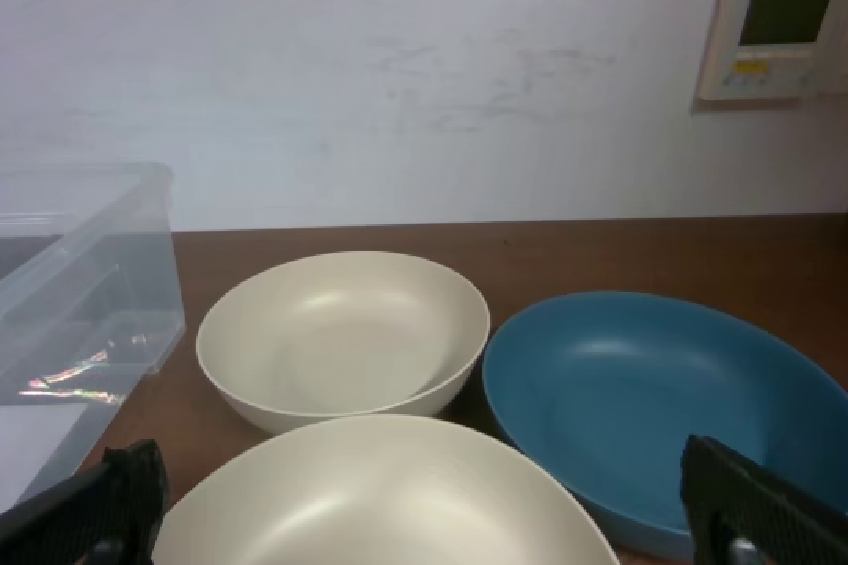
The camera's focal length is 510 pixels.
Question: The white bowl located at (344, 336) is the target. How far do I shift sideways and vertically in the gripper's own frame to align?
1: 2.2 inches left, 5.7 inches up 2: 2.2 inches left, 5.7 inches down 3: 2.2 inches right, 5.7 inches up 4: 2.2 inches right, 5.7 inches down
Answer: 2

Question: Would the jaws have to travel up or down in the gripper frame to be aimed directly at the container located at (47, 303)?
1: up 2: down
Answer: 2

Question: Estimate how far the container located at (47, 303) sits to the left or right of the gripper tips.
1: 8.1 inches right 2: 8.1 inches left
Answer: 2

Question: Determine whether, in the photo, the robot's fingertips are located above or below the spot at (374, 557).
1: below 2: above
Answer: 2

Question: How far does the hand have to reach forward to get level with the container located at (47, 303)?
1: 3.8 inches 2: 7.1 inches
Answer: 2

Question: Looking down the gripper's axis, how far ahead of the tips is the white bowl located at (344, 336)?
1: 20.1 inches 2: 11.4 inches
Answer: 2

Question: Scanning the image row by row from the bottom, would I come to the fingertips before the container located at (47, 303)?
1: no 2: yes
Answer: 2

